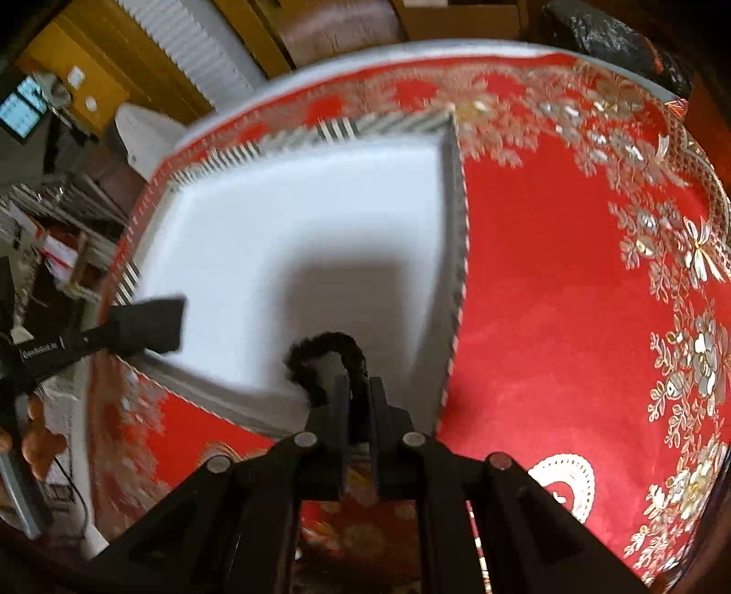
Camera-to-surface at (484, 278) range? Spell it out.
sixteen centimetres

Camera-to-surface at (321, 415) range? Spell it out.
nine centimetres

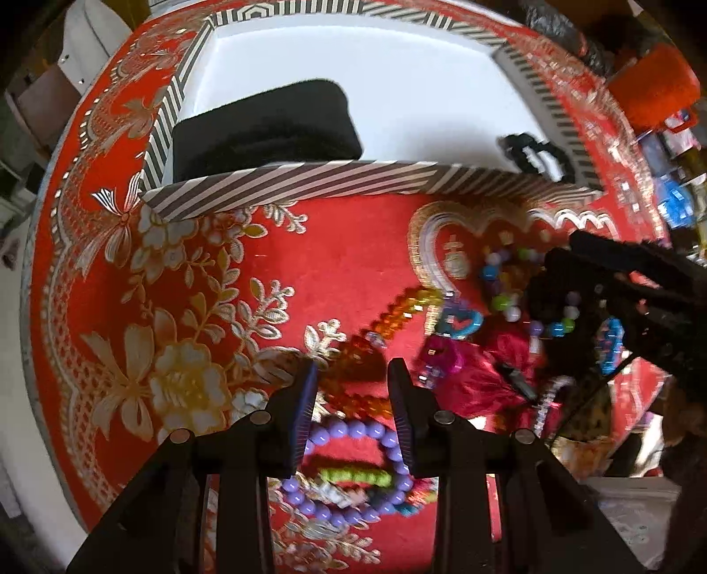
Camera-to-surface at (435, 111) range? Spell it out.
seventeen centimetres

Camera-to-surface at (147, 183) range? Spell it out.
ten centimetres

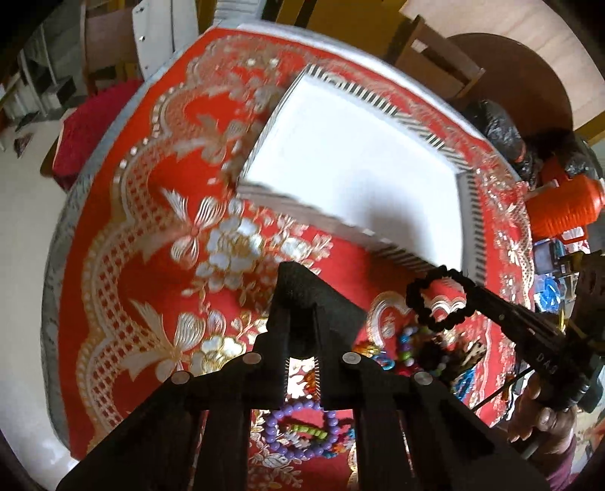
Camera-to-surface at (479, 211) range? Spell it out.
twenty-nine centimetres

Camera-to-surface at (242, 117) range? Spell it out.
twenty-three centimetres

